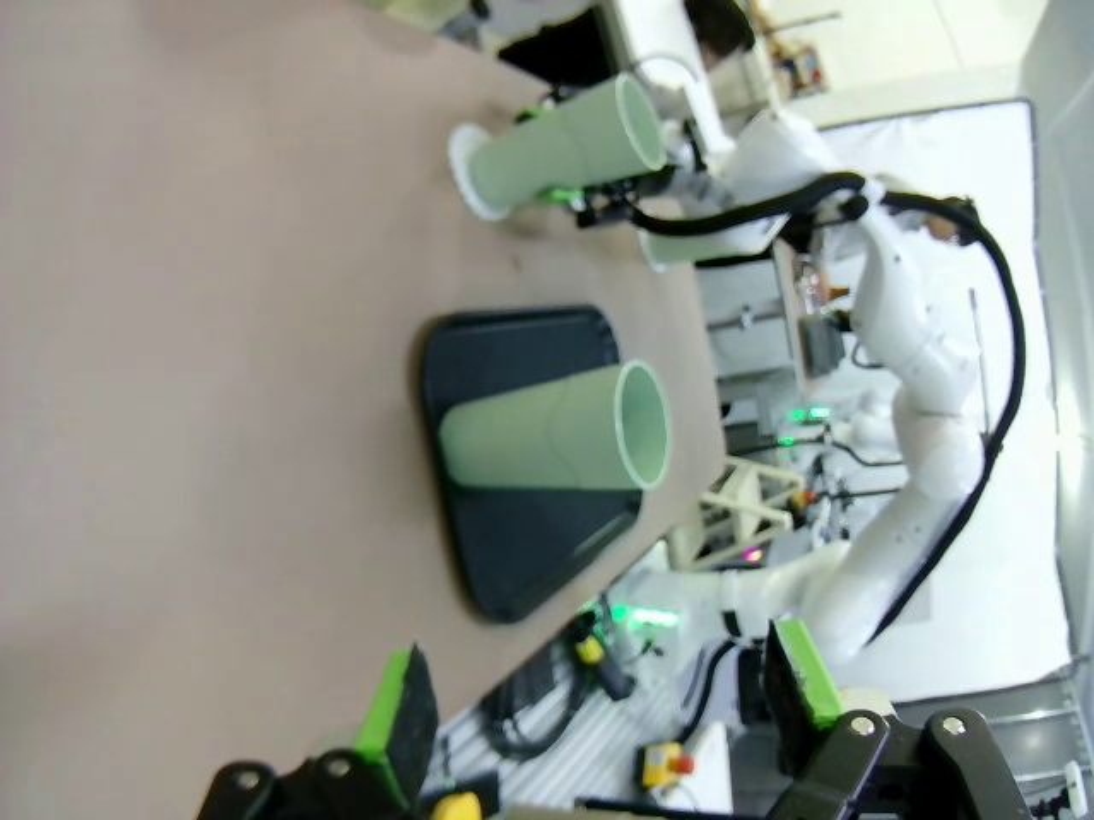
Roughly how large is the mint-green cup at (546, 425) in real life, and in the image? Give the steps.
True size ≈ 17.1 cm
Edges: (441, 425), (669, 425)
Apparent size = 669 − 441 = 228 px
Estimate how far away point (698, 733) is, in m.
1.169
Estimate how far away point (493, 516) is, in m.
0.522
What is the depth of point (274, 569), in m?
0.340
